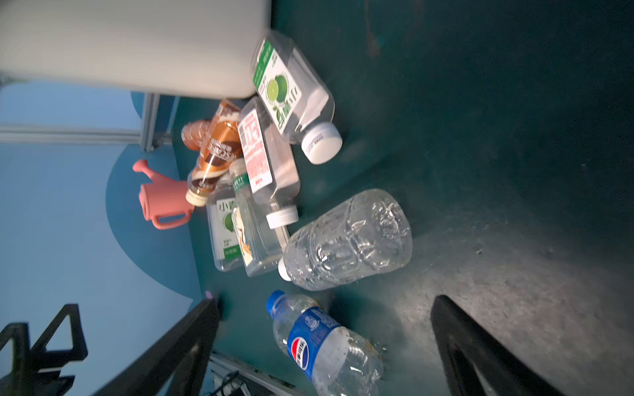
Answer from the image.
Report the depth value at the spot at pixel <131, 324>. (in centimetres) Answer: I'd estimate 62.4 centimetres.
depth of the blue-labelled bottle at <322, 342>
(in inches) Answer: Its depth is about 8.5 inches.
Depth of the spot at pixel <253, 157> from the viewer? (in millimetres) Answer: It's about 286 millimetres away.
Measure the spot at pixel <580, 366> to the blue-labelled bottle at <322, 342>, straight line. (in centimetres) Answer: That's roughly 17.6 centimetres.
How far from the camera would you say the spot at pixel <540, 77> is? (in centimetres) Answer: The depth is 12.8 centimetres.
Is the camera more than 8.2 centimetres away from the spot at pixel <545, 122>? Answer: Yes.
